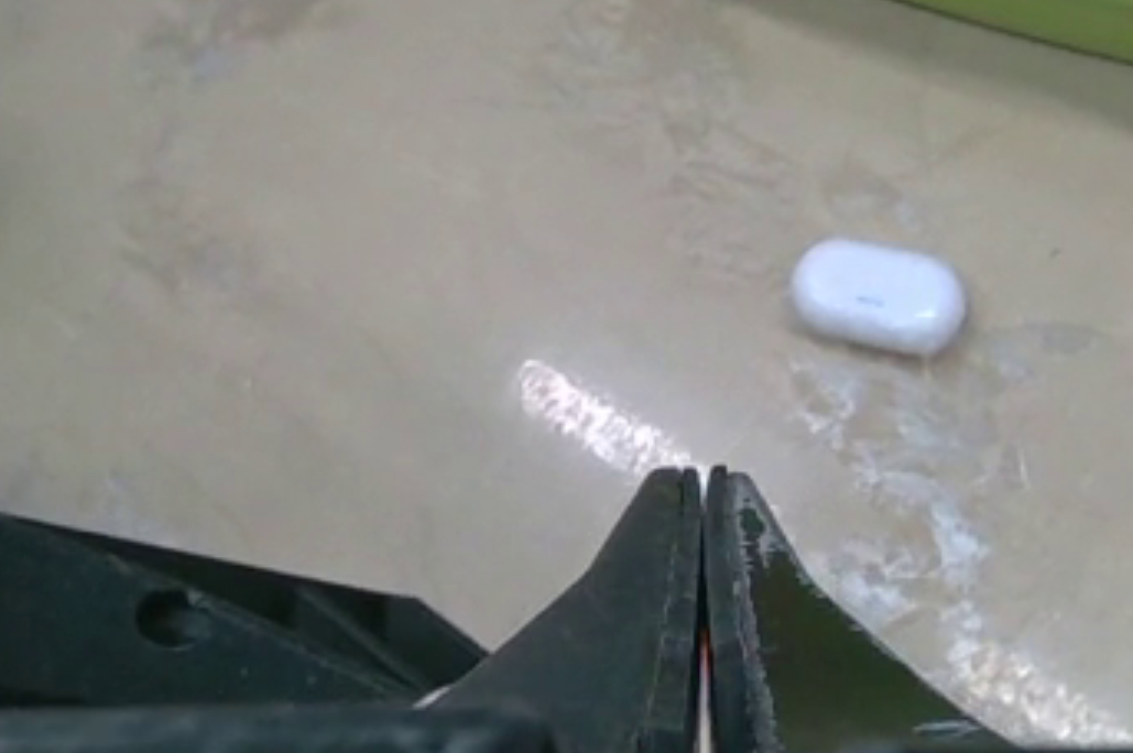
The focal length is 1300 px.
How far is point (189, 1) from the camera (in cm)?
63.3
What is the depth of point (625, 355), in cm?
52.4
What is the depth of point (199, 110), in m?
0.61
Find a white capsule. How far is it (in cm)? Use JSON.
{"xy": [870, 295], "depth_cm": 49.0}
